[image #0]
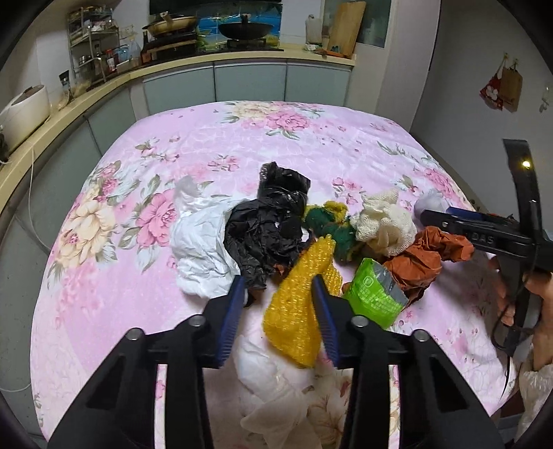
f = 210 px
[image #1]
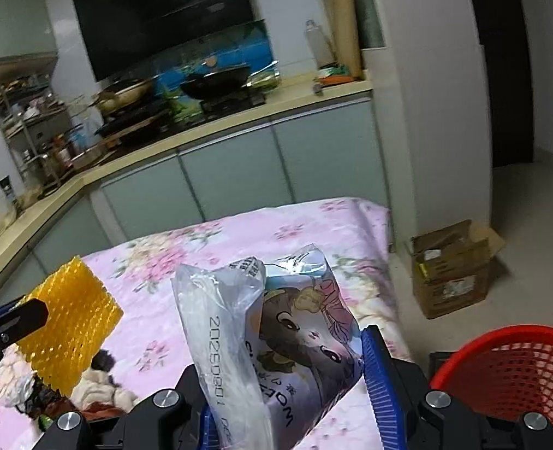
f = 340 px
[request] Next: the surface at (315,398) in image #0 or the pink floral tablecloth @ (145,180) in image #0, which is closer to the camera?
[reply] surface at (315,398) in image #0
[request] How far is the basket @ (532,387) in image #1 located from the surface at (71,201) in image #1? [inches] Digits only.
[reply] 55.1
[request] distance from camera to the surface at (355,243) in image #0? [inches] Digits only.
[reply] 6.6
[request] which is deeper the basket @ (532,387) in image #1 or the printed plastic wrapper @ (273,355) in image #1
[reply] basket
